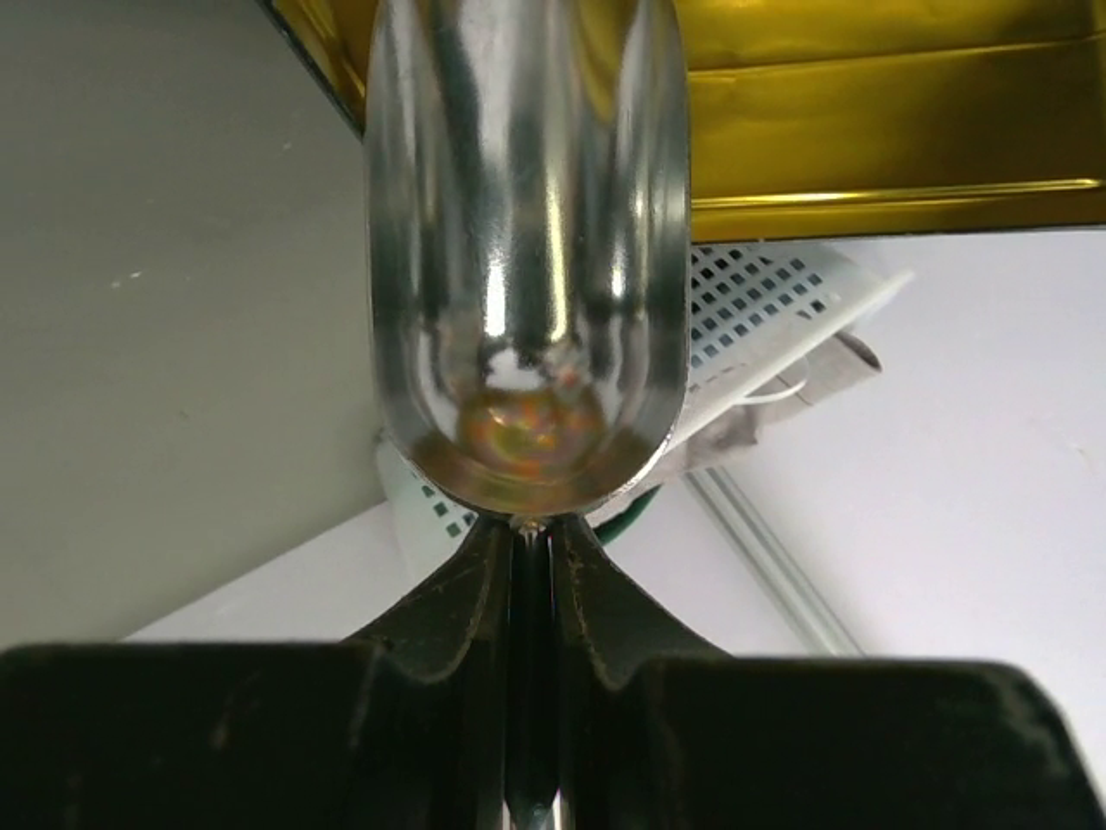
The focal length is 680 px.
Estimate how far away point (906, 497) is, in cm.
55.9
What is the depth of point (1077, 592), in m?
0.486
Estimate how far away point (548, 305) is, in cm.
11.0
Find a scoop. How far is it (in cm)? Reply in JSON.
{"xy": [527, 120], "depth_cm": 10.2}
